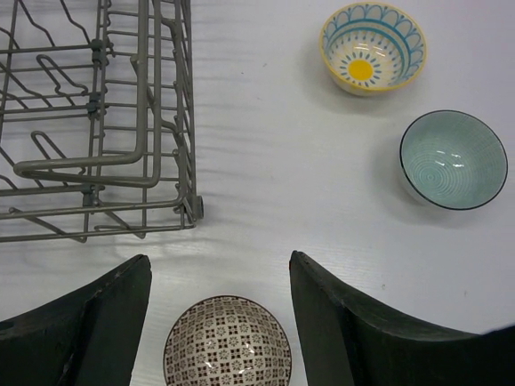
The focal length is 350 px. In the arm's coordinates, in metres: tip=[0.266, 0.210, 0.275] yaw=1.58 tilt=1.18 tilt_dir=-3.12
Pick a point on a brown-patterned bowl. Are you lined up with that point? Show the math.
Brown-patterned bowl: at (227, 356)
Spot straight below the gripper: (232, 297)
Offset right in the image ≈ -0.008 m
Offset up in the image ≈ -0.055 m
Image right, in the arm's axes = (cos(yaw), sin(yaw)) = (cos(1.58), sin(1.58)) = (-0.009, 1.000)
Image up, in the arm's axes = (-sin(yaw), cos(yaw)) = (-1.000, -0.009)
Move = offset right · image right + offset up · image up = -0.008 · (-0.009, 1.000) + (-0.055) · (-1.000, -0.009) = (0.055, -0.008) m
New position = tip + move = (0.266, 0.210) + (0.055, -0.008) = (0.321, 0.202) m
Length of the move = √(0.055² + (-0.008)²) = 0.056 m
Lined up (within 0.02 m)? 0.056 ≥ 0.02, so no
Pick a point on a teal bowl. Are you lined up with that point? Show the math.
Teal bowl: at (453, 156)
Spot straight below the gripper: (232, 297)
Offset right in the image ≈ 0.252 m
Offset up in the image ≈ 0.158 m
Image right, in the arm's axes = (cos(yaw), sin(yaw)) = (cos(1.58), sin(1.58)) = (-0.009, 1.000)
Image up, in the arm's axes = (-sin(yaw), cos(yaw)) = (-1.000, -0.009)
Move = offset right · image right + offset up · image up = 0.252 · (-0.009, 1.000) + 0.158 · (-1.000, -0.009) = (-0.160, 0.251) m
New position = tip + move = (0.266, 0.210) + (-0.160, 0.251) = (0.106, 0.461) m
Length of the move = √((-0.160)² + 0.251²) = 0.298 m
Lined up (within 0.02 m)? 0.298 ≥ 0.02, so no
